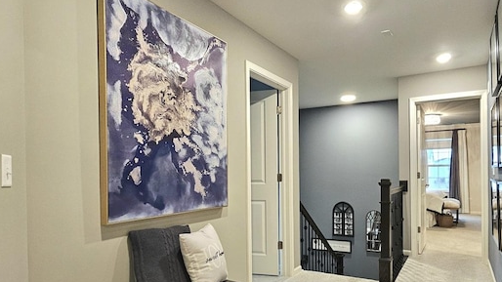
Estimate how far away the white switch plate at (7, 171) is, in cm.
130.7
